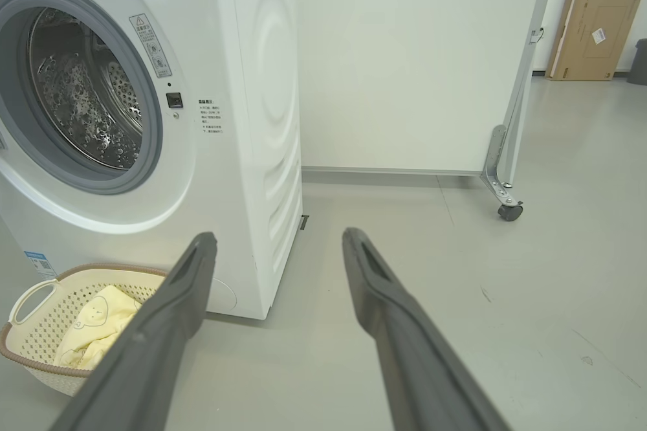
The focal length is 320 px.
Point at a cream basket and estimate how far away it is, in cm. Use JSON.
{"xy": [30, 339], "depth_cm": 56.6}
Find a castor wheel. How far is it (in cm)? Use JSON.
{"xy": [510, 213], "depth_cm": 90.8}
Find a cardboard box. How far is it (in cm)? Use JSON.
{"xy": [602, 2], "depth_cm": 221.9}
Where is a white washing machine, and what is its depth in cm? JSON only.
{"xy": [179, 52], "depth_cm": 40.3}
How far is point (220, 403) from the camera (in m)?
0.541
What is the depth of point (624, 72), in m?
2.415
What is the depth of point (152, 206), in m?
0.575
